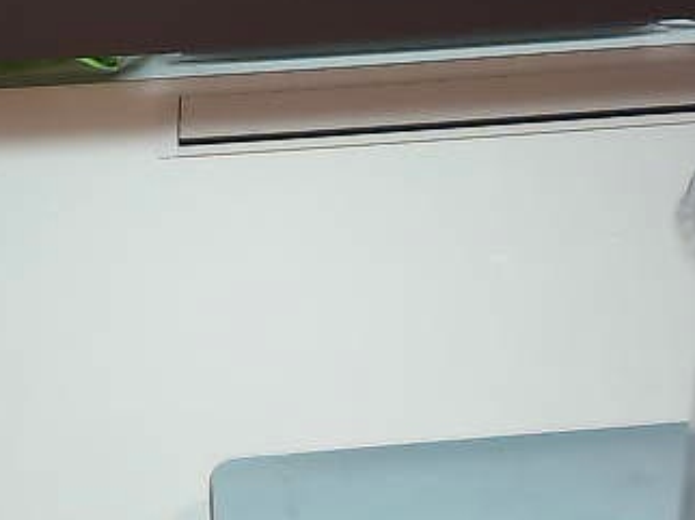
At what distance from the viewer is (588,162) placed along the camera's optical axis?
573mm

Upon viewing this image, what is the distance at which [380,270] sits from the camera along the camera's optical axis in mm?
463

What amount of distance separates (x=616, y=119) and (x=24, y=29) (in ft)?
1.322

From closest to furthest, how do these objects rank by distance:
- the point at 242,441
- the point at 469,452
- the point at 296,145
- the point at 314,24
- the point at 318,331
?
the point at 469,452
the point at 242,441
the point at 318,331
the point at 296,145
the point at 314,24

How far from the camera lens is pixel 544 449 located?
320mm

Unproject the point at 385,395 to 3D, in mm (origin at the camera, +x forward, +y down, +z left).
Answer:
(378, 52, -14)

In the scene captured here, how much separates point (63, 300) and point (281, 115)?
0.250m

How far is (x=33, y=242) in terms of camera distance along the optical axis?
19.13 inches

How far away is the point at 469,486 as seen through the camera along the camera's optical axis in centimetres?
30.4

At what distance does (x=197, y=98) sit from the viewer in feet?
2.209

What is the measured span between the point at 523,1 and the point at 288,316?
0.392m

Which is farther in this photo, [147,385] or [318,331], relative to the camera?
[318,331]

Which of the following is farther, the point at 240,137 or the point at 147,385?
the point at 240,137

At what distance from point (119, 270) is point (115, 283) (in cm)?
1.2

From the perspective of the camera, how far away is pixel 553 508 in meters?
0.296

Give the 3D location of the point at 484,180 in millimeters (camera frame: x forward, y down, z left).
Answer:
(553, -44, -75)

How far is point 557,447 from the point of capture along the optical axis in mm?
321

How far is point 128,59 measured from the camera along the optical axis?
2.403 ft

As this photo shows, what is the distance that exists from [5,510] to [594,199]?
1.124 ft

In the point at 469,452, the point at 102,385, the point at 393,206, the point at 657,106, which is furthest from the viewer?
the point at 657,106

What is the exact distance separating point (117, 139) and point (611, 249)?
1.006ft

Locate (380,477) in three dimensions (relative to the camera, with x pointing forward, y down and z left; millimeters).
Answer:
(306, 68, -10)

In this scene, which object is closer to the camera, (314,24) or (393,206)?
(393,206)
